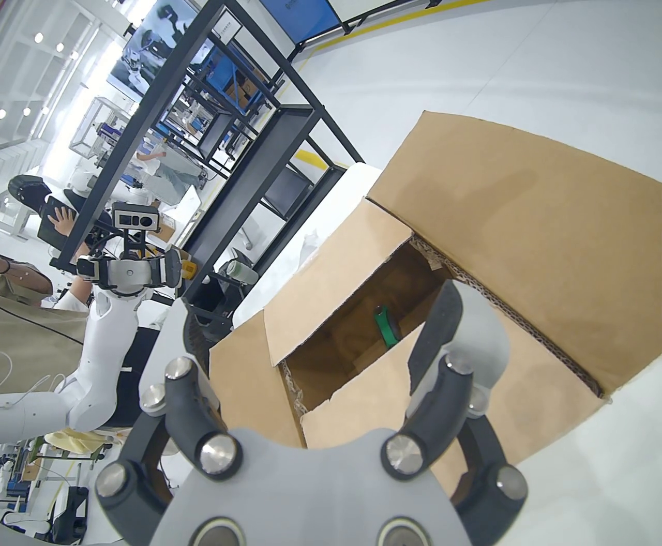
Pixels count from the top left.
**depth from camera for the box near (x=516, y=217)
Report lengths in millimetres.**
About 193 millimetres.

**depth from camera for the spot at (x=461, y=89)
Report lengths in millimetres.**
About 1324 millimetres.

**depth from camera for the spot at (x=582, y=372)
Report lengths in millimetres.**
About 147 millimetres.

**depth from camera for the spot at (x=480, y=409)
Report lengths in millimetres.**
About 74 millimetres.

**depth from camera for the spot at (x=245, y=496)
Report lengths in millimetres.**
About 55 millimetres.

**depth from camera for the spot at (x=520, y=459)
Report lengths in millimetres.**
About 149 millimetres.

